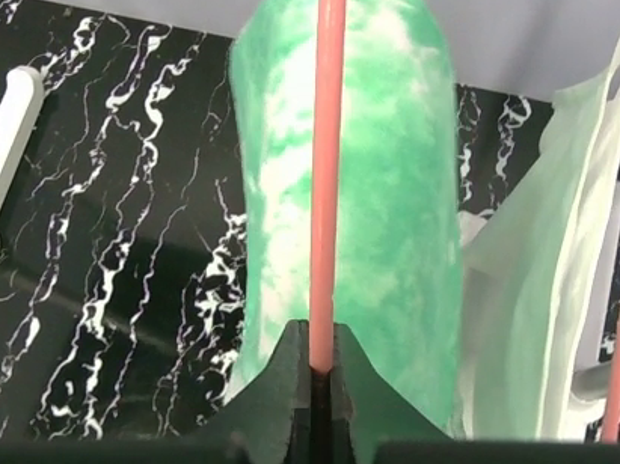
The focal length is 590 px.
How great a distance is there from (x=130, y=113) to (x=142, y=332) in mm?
223

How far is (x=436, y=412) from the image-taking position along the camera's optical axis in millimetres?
185

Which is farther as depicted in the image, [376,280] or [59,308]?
[59,308]

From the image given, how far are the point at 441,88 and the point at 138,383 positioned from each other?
405 mm

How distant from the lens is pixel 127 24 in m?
0.64

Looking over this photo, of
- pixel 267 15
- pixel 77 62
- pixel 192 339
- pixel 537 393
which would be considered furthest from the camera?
pixel 77 62

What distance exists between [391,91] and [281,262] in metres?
0.07

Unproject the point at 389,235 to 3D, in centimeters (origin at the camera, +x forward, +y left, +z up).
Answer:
(18.5, -2.5, -0.1)

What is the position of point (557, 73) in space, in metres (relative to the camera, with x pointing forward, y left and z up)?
(0.532, -0.224, 0.144)

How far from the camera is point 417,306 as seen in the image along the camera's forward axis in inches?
7.31

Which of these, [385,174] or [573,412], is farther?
[573,412]

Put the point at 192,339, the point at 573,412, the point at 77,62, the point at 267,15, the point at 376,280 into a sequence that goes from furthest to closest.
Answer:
the point at 77,62
the point at 192,339
the point at 573,412
the point at 267,15
the point at 376,280

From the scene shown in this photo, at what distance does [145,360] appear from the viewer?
51.5 centimetres

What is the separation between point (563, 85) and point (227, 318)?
0.38m

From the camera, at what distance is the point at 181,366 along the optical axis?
51.1cm

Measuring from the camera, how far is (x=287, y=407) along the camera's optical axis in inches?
3.48

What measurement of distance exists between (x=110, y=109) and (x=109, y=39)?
0.08 m

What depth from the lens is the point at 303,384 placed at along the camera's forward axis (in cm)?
9.8

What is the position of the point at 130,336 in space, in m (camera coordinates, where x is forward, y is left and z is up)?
(0.523, 0.159, -0.093)

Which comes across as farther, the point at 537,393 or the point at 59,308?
the point at 59,308

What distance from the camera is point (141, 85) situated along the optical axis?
0.61 m

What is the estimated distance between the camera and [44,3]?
65.4cm
